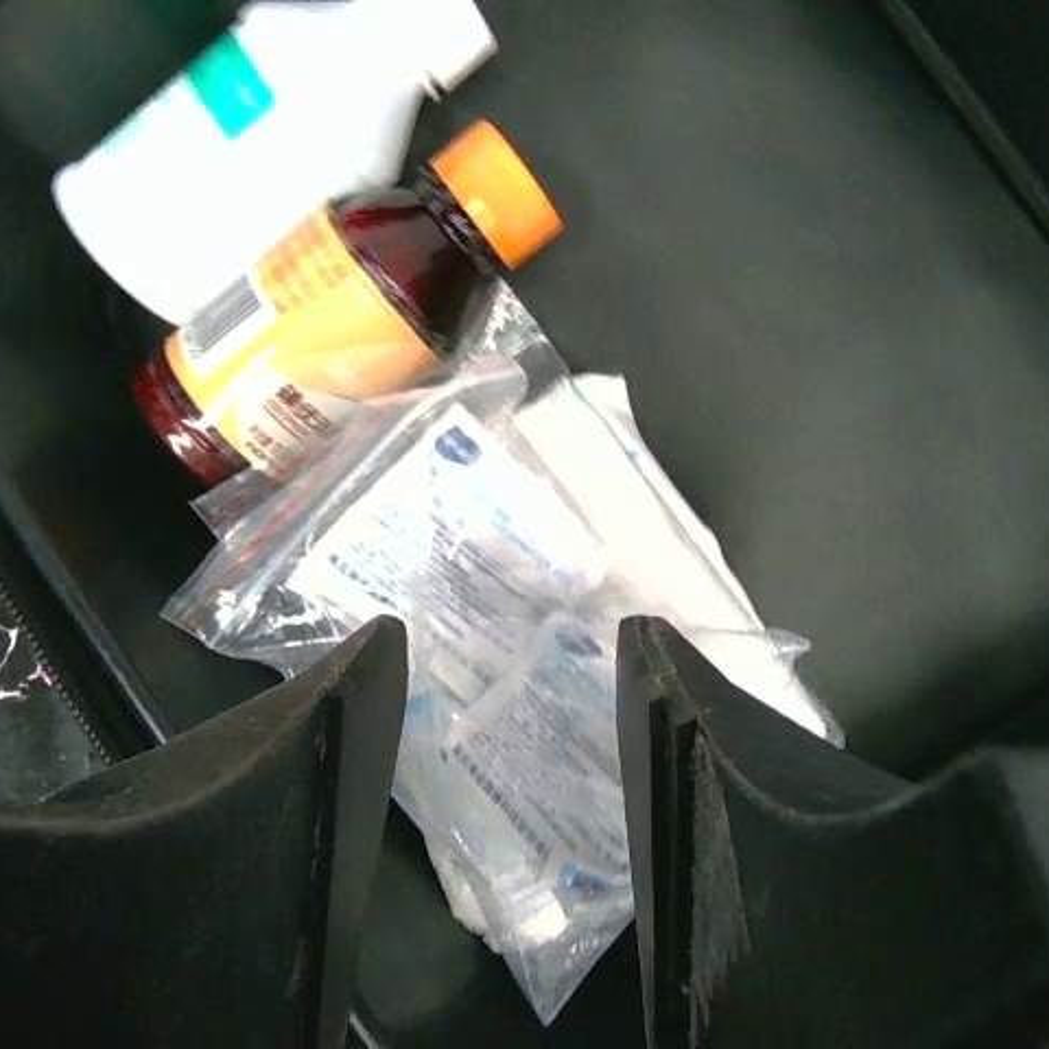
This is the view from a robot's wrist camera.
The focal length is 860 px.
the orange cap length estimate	29 millimetres.
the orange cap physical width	16 millimetres.
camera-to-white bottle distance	180 millimetres.
